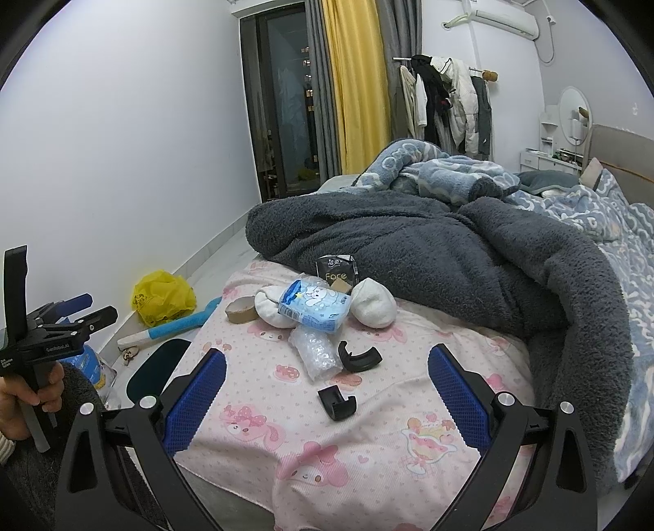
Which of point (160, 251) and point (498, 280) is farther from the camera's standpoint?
point (160, 251)

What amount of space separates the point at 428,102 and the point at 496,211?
1.64 meters

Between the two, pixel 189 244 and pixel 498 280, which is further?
pixel 189 244

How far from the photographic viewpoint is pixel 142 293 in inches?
39.17

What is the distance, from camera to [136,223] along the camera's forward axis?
3.286ft

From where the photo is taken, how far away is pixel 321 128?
179.8 cm

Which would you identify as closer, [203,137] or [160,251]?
[160,251]

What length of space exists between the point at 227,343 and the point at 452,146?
219.8 cm

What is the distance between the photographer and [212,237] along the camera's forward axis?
68.02 inches

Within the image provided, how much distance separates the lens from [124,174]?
0.87 metres

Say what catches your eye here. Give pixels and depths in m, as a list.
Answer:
- blue tissue pack [315, 305]: 0.279 m
- pink cartoon sheet [368, 441]: 0.183 m
- grey blanket [450, 253]: 0.329 m
- cardboard tape core [241, 309]: 0.333 m

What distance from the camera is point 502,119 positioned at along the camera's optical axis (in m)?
1.52

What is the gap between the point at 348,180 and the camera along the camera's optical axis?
1.18 m

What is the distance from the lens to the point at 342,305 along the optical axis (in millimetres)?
284

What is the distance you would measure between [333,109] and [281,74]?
2.938ft

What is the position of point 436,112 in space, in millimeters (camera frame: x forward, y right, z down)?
(1431, 810, -1203)

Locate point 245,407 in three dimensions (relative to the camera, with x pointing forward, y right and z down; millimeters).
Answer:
(219, -81, 132)

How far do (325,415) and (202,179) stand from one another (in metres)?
1.79
